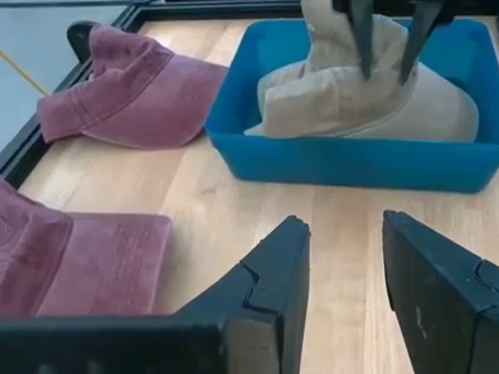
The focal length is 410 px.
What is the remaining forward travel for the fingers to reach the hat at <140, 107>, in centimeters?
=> 30.5 cm
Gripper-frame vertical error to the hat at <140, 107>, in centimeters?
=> Down 4.3 cm
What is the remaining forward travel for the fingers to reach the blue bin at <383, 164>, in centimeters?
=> 21.1 cm
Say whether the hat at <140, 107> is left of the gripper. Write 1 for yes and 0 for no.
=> 1
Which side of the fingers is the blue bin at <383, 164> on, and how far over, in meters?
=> Right 0.053 m
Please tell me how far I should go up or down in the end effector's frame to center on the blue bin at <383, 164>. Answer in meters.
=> Down 0.067 m
